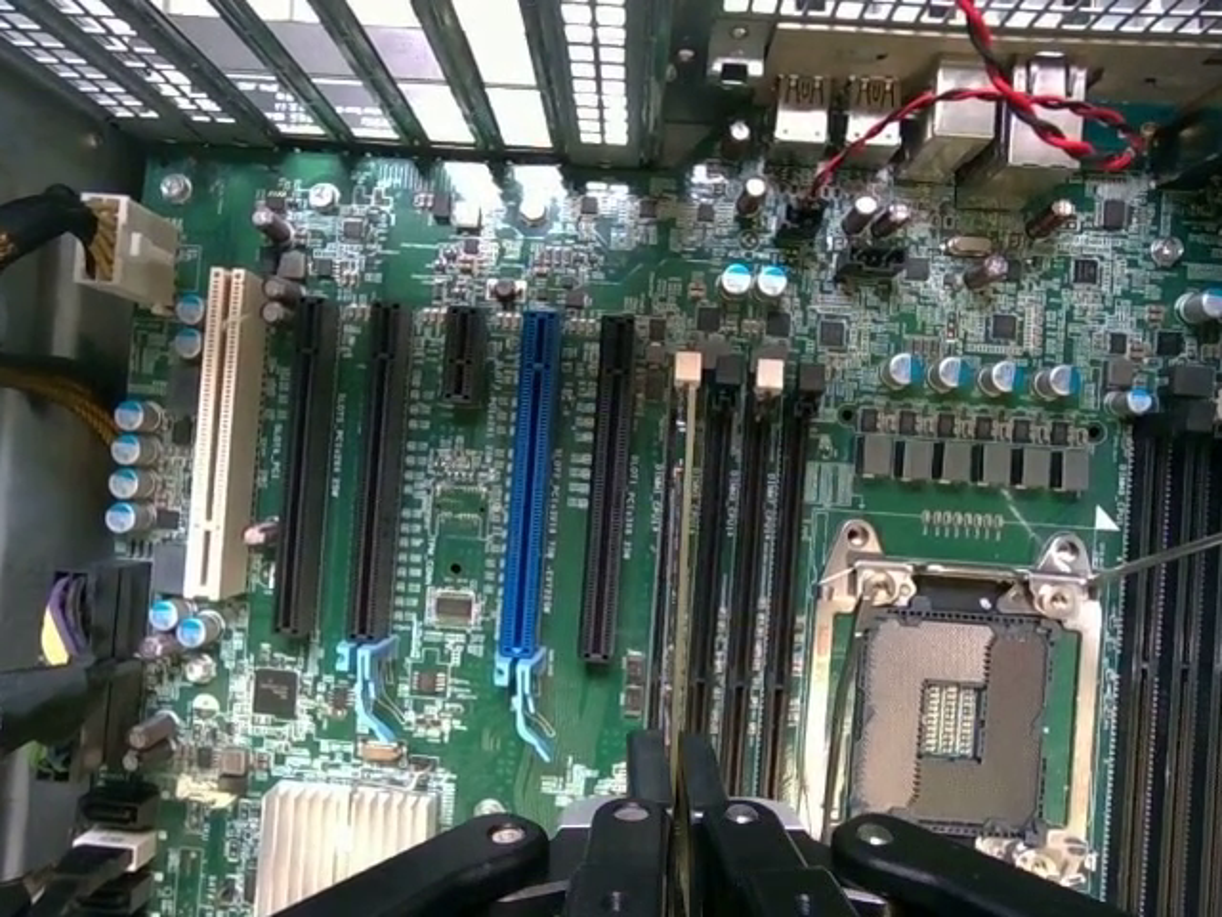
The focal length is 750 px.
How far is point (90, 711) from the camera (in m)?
0.156
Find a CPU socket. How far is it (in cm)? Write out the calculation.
Position in the image: (955, 717)
Endpoints: (809, 692), (1097, 710)
Size in the image = √((1097 - 809)² + (710 - 692)²) = 289 px
Real size ≈ 7.7 cm
Depth = focal length · real size / size in the image = 750 · 7.7 / 289 = 20.0 cm
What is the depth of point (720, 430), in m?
0.202
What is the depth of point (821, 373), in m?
0.186
